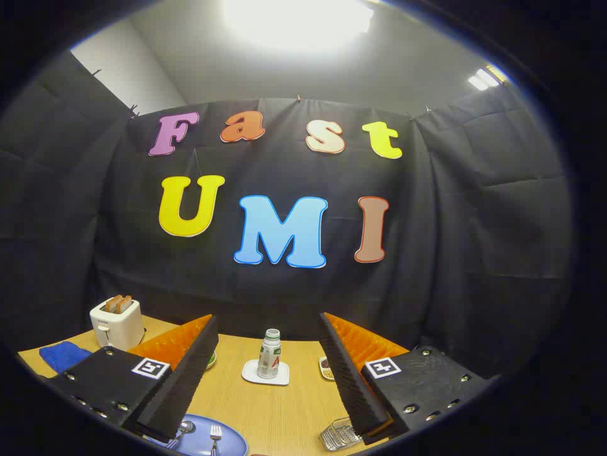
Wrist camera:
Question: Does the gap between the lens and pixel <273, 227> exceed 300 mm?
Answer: Yes.

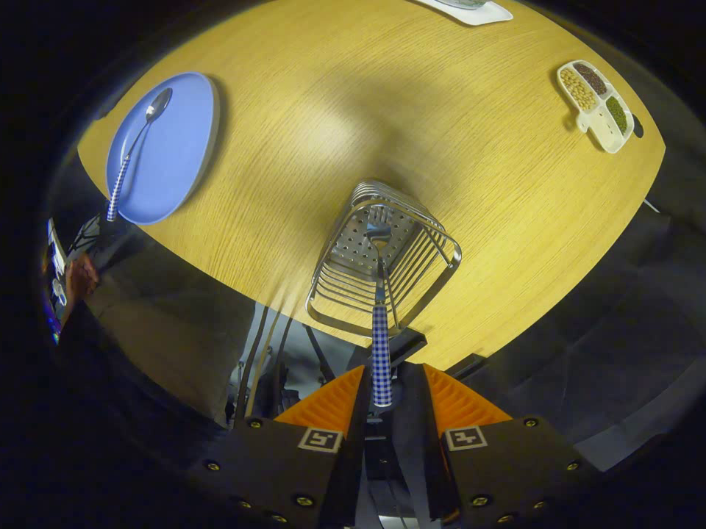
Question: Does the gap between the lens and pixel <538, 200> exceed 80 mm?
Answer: Yes.

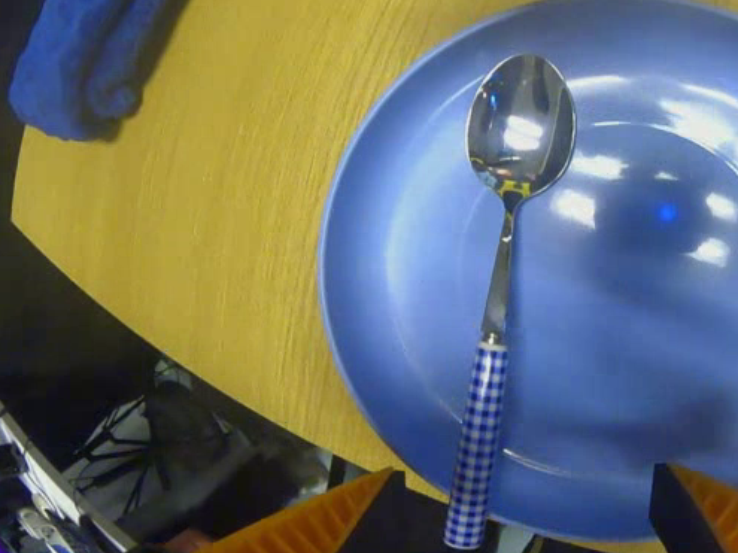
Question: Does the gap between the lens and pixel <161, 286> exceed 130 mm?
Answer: Yes.

